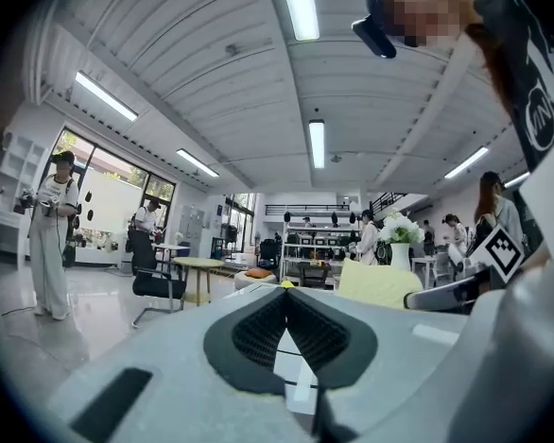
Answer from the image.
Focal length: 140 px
The estimated depth of pixel [167, 292] from the camera is 1.14 m.
By my estimate, pixel [221, 188] is 4.89 m from the camera.
The distance between the lens and pixel [354, 137] is 2.11 m.
In this image, the depth of pixel [266, 257] is roughly 3.87 m.
The distance from the camera to pixel [348, 124] comes out to 1.85 m.
A string stretched from pixel [221, 188] to pixel [178, 236] would measure 2.64 m.
The depth of pixel [216, 150] is 2.88 m.
